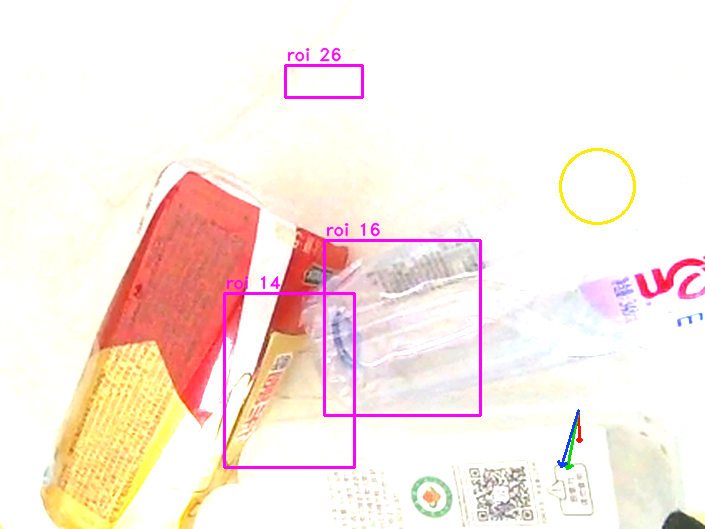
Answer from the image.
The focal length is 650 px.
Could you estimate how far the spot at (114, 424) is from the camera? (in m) I'd estimate 0.219m.
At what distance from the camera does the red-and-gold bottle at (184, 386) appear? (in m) Somewhere near 0.213m.
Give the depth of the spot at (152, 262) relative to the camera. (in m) The camera is 0.218m from the spot at (152, 262).
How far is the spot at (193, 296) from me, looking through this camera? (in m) It's roughly 0.213m from the lens.
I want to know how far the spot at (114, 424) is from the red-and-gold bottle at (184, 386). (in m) Somewhere around 0.030m.
